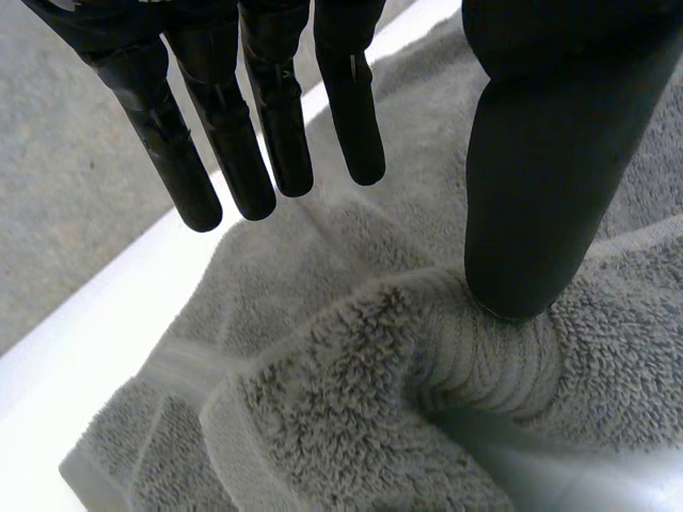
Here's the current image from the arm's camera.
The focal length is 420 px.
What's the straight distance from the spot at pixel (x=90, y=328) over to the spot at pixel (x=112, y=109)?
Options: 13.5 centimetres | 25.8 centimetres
25.8 centimetres
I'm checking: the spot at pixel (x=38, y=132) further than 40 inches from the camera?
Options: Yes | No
No
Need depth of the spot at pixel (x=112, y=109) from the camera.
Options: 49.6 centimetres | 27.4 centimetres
49.6 centimetres
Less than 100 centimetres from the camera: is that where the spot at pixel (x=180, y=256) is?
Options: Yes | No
Yes
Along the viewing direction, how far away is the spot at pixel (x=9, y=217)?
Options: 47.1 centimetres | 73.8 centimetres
47.1 centimetres
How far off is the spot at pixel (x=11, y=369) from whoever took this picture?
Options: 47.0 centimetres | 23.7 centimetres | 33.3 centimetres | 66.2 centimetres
47.0 centimetres
